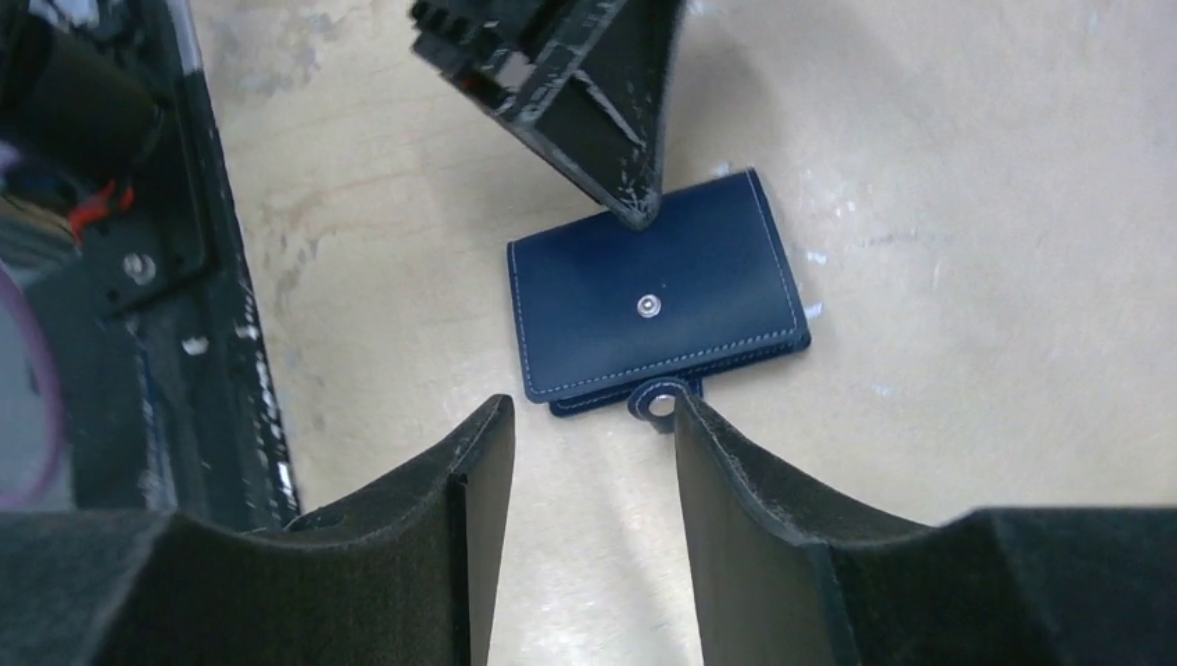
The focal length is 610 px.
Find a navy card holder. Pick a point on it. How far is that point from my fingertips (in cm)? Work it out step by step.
Where the fingertips would meet: pixel (593, 404), depth ≈ 15.0 cm
Navy card holder: pixel (659, 305), depth ≈ 22.5 cm
Ahead = object depth - fingertip depth = 22.5 - 15.0 = 7.5 cm
Right of the fingertips ≈ 2.4 cm
Down from the fingertips ≈ -2.9 cm
Total distance = √(ahead² + right² + down²) = √(7.5² + 2.4² + (-2.9)²) = 8.4 cm
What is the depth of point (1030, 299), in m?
0.212
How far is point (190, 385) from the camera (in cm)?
28.6
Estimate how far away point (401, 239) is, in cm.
28.2
